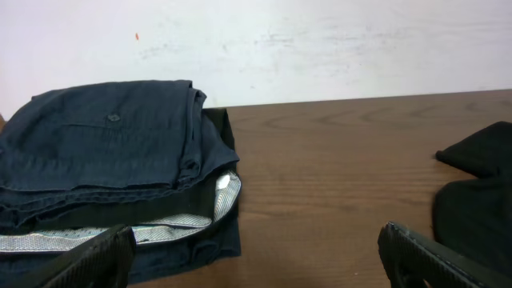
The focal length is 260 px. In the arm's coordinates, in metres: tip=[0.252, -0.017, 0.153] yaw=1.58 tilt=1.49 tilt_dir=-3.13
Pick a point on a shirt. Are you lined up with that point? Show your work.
Shirt: pixel (480, 208)
Where the gripper would land, going straight down: below the picture
Error right in the picture ≈ 0.264 m
Error up in the picture ≈ 0.161 m
Picture right, in the arm's axes = (cos(yaw), sin(yaw)) = (cos(1.58), sin(1.58)) = (-0.009, 1.000)
Picture up, in the arm's axes = (-sin(yaw), cos(yaw)) = (-1.000, -0.009)
Move = error right × picture right + error up × picture up = 0.264 × (-0.009, 1.000) + 0.161 × (-1.000, -0.009) = (-0.163, 0.263) m
Target = tip + move = (0.252, -0.017) + (-0.163, 0.263) = (0.089, 0.246) m
Length of the move = √((-0.163)² + 0.263²) = 0.309 m
Lined up (within 0.02 m)? 0.309 ≥ 0.02, so no
